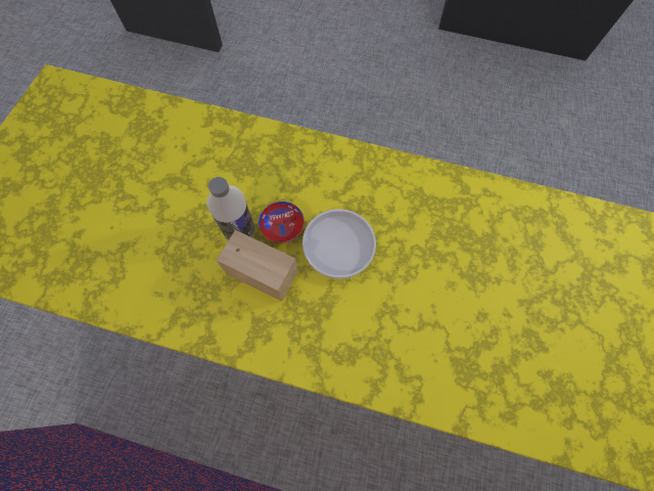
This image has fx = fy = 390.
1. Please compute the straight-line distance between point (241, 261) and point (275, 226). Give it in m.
0.13 meters
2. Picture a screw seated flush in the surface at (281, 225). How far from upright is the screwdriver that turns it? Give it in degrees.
0 degrees
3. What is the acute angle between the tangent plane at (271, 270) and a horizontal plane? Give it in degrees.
0 degrees
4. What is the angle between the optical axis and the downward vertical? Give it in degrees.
21 degrees
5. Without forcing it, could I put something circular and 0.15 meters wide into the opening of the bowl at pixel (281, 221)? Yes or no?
no
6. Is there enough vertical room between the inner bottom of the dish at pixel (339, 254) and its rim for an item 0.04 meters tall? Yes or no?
no
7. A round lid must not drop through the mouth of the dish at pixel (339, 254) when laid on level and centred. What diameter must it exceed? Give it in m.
0.13 meters
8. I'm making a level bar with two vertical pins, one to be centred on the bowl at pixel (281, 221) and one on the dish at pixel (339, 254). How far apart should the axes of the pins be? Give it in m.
0.12 meters
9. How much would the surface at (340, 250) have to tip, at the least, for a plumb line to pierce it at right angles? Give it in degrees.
0 degrees
